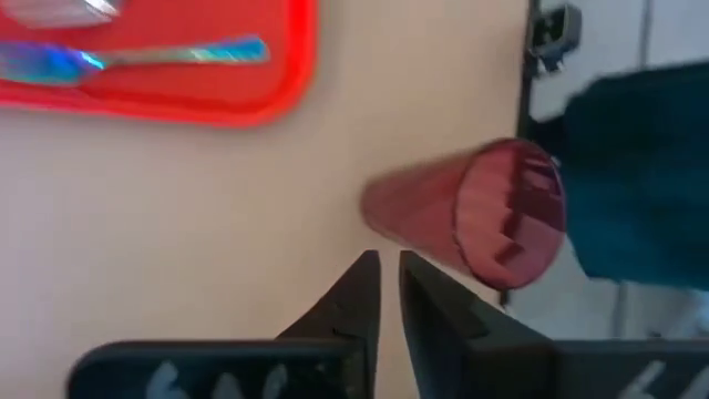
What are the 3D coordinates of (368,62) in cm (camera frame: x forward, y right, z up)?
(36.5, 1.1, 14.3)

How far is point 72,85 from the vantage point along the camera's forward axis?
0.258 m

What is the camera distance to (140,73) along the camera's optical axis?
11.06 inches

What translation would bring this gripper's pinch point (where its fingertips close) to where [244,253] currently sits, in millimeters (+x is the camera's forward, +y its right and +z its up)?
(208, -111, -26)

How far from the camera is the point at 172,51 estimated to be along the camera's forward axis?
0.951 ft

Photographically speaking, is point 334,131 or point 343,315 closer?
point 343,315

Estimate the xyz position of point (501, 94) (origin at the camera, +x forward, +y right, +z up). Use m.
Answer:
(0.443, 0.177, 0.134)

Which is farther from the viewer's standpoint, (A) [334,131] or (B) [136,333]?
(A) [334,131]

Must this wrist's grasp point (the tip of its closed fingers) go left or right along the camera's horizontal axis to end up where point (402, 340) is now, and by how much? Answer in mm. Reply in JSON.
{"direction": "right", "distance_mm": 38}

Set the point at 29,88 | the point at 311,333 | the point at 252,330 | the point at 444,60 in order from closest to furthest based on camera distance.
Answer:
the point at 311,333 → the point at 29,88 → the point at 252,330 → the point at 444,60

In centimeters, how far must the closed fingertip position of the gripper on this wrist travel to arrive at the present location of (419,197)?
13.9

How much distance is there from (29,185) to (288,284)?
20.8 centimetres

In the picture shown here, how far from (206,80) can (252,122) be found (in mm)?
50

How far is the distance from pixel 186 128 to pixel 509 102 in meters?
0.370

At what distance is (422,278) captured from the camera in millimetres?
84

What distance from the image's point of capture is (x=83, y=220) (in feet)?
0.880

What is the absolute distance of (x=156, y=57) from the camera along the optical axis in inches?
11.24

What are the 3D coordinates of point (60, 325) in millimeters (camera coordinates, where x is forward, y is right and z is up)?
(264, -221, -91)

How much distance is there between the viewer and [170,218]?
29.3 centimetres

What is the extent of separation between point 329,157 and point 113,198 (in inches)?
7.19

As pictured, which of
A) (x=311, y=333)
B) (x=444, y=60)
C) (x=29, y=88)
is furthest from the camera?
(x=444, y=60)

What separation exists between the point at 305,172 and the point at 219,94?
0.099 meters

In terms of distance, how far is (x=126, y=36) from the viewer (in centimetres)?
27.6

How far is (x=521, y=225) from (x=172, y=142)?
27.3cm

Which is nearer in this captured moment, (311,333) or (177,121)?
(311,333)

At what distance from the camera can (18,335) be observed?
0.254m

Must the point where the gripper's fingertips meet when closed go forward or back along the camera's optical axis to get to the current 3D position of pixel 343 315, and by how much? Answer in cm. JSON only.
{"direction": "back", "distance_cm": 4.4}
